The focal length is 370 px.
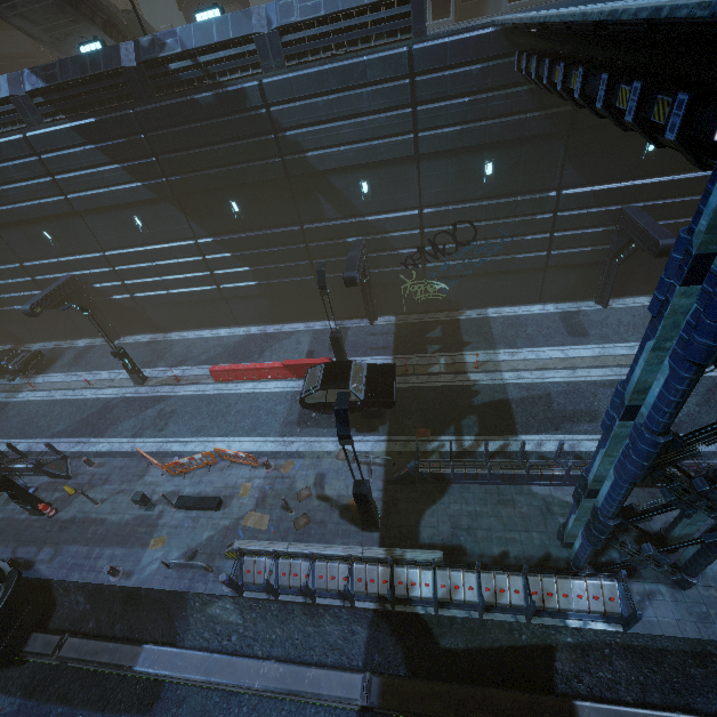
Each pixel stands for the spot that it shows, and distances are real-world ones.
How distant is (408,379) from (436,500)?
6073 mm

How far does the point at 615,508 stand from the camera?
303 inches

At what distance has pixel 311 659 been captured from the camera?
10.9 metres

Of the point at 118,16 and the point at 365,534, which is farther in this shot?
the point at 118,16

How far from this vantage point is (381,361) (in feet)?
61.3

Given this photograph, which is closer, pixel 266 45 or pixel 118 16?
pixel 266 45

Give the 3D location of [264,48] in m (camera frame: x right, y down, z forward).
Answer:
(-3.68, -12.10, 14.14)

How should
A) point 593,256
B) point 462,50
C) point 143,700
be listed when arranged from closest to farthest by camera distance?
point 143,700
point 462,50
point 593,256

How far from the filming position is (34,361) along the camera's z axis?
77.2 ft

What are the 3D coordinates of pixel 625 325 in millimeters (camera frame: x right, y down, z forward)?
(12737, -1564, 17545)

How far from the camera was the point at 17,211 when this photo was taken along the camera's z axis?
1965cm

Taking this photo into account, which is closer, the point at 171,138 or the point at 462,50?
the point at 462,50

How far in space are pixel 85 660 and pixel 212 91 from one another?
68.3ft

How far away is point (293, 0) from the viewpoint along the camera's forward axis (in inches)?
532

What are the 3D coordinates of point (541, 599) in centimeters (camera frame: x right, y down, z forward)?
(489, 645, 984)

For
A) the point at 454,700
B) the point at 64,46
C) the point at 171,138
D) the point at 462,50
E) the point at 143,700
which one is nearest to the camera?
the point at 454,700

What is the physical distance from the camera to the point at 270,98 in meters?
14.9

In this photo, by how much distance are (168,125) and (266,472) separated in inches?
617

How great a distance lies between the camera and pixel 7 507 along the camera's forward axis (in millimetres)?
15831

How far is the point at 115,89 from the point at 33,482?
17861 millimetres

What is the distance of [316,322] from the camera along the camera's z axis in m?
22.4

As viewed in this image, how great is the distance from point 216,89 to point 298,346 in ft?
40.2

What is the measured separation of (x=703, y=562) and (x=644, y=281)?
14.4 metres
